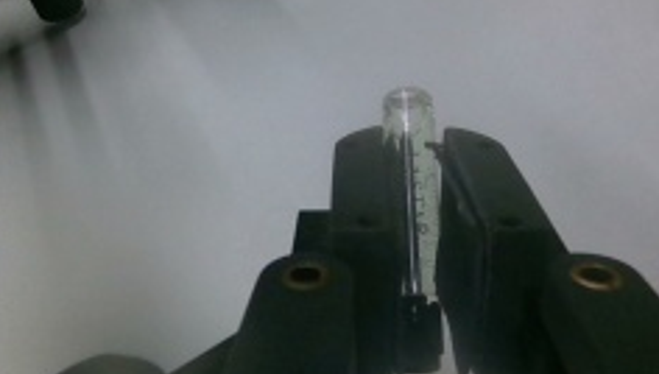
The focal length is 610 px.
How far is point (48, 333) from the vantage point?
222 millimetres

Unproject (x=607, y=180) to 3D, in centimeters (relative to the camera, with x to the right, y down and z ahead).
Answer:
(8.5, -0.2, 18.2)

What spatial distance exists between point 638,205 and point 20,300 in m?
0.217

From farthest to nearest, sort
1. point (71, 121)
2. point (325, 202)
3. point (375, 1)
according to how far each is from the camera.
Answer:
1. point (71, 121)
2. point (375, 1)
3. point (325, 202)

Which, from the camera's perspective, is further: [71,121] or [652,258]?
[71,121]

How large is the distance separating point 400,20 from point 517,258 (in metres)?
0.194

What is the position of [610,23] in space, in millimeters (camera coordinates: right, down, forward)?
(103, -60, 213)

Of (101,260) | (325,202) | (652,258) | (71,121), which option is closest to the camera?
(652,258)

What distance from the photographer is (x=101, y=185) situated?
25.4cm

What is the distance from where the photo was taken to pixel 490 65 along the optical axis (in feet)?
0.724

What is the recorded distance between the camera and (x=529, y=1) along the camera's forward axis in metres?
0.232

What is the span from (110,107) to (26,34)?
0.103m

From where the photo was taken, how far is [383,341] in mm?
78

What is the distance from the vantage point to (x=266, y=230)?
214 millimetres

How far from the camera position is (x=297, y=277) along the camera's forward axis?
0.071m

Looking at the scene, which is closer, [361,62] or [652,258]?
[652,258]

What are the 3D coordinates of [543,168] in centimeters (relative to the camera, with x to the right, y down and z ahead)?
(6.9, -0.6, 19.1)

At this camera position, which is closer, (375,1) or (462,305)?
(462,305)

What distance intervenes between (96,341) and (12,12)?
0.240 m

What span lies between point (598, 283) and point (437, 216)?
26mm

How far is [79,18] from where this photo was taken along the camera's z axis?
0.333 m

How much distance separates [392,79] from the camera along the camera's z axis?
0.233 meters

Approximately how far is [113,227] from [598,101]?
183 mm
